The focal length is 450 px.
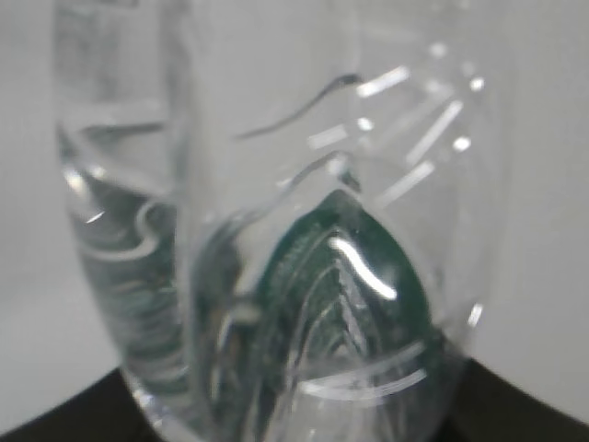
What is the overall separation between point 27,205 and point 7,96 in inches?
2.30

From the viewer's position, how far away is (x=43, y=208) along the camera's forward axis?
25.7 centimetres

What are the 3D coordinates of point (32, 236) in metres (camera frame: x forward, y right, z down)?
(0.252, -0.146, 0.018)

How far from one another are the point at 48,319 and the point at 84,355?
0.161 ft

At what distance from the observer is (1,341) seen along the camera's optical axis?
0.24 metres

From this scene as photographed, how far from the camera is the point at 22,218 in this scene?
0.24 meters

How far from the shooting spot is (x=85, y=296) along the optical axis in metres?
0.30

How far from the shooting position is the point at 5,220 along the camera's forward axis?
234 mm

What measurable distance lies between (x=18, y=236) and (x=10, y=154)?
0.146 ft

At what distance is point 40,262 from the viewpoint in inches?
10.22

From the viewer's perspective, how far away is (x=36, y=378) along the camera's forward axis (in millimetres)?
269

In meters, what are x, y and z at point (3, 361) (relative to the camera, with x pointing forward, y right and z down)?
(0.243, -0.157, 0.084)

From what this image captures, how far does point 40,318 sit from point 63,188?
7.7 centimetres

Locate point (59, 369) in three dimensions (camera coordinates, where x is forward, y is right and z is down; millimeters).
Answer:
(287, -150, 105)

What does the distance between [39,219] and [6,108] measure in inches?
2.53

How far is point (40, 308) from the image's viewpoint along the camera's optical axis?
0.871 feet

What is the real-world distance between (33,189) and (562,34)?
321 mm

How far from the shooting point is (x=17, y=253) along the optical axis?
0.24 m
